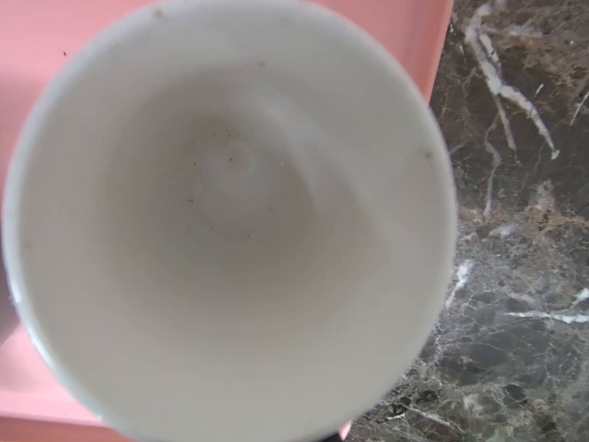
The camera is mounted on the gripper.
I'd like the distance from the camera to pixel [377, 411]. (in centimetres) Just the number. 20.7
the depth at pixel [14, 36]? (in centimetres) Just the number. 12.4
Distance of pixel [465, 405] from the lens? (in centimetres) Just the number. 21.8
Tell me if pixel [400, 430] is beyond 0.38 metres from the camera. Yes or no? no
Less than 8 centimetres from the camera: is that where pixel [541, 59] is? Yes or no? no
